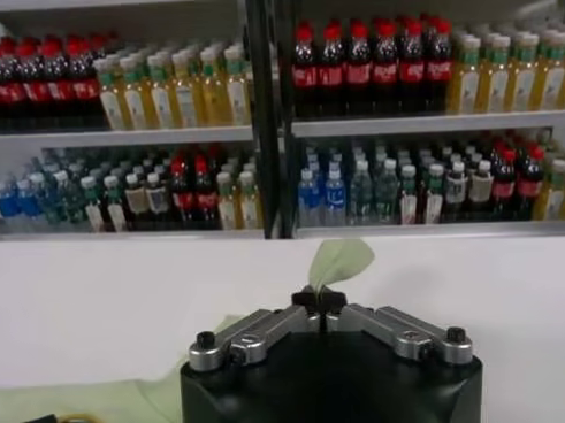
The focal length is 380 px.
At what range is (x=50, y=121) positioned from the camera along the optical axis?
1.16m

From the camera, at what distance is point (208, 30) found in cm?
125.6

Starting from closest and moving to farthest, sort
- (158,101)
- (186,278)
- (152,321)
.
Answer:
(152,321)
(186,278)
(158,101)

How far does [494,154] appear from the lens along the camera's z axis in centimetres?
108.7

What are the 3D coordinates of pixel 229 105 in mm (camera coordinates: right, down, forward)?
(-145, -295, 1076)

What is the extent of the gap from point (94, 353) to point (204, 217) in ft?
3.10

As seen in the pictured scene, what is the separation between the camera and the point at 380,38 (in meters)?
0.97

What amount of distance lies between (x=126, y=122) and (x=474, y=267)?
1.05m

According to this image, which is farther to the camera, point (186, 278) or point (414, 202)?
point (414, 202)

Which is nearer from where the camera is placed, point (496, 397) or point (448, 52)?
point (496, 397)

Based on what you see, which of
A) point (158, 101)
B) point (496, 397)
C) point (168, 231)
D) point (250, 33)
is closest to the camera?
point (496, 397)

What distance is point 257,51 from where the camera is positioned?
89.3 cm

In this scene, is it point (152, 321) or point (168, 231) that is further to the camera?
point (168, 231)

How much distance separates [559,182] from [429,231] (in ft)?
1.29

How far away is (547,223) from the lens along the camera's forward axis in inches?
42.10

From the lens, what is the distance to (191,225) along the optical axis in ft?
4.06

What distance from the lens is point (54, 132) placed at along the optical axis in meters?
1.15

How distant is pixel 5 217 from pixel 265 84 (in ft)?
3.24

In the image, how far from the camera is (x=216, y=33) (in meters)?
1.26

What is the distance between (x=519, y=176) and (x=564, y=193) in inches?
5.81

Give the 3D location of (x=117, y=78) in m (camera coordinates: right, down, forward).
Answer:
(-0.454, -0.368, 1.091)

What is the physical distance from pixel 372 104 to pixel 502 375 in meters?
0.90

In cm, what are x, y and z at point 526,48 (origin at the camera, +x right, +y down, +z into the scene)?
(61.3, -40.9, 91.5)
